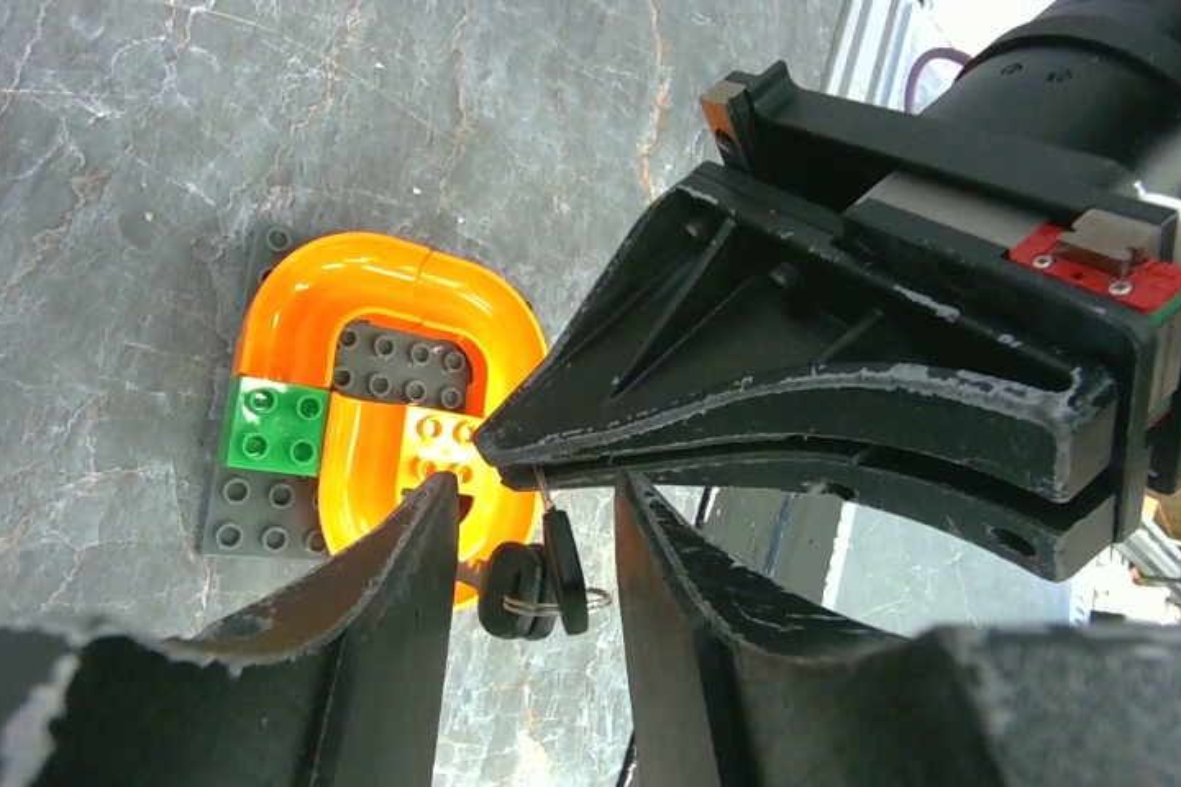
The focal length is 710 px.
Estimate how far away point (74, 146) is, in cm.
24.6
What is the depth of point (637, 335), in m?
0.163
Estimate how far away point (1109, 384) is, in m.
0.093
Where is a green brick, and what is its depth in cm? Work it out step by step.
Pixel: (278, 413)
Edge pixels: (227, 420), (322, 436)
Span in the image = sqrt((322 - 227)**2 + (436 - 420)**2) = 96 px
Real span ~ 3.2 cm
Distance from the camera = focal length * real span / span in the image = 710 * 3.2 / 96 = 23.7 cm
